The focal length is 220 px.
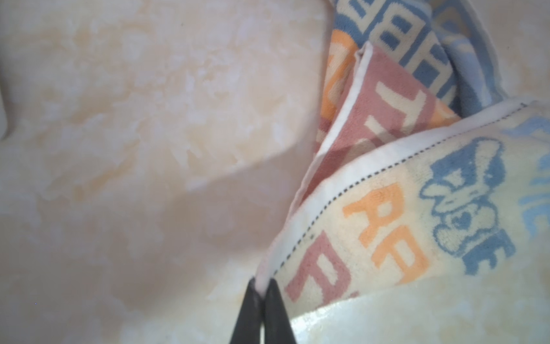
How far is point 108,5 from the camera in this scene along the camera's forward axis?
17.5 cm

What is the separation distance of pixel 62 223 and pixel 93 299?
0.185 feet

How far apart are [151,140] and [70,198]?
69 millimetres

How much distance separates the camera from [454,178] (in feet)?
0.513

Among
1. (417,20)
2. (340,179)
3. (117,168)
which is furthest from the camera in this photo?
(417,20)

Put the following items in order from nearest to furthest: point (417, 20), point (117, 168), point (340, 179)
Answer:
point (340, 179), point (117, 168), point (417, 20)

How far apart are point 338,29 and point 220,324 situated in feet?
0.763

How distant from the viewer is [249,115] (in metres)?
0.180

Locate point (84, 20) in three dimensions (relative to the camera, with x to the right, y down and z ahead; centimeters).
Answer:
(-16.0, -11.9, 17.0)

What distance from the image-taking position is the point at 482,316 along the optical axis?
0.186 m

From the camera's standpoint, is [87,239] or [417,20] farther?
[417,20]

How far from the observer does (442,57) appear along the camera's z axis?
189 millimetres

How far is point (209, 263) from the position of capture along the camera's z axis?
16.1 cm

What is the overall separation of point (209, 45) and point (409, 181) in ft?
0.604

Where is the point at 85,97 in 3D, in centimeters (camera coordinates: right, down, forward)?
(-15.1, -5.6, 16.3)

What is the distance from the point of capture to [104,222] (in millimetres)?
154

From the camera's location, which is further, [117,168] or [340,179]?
[117,168]

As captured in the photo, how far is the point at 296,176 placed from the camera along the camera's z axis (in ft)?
0.587

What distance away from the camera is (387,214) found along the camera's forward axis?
0.152 m

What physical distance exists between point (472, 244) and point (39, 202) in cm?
31.8

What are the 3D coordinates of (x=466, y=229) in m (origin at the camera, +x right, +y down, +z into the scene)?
(0.137, 0.039, 0.167)

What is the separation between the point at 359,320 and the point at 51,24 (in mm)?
331
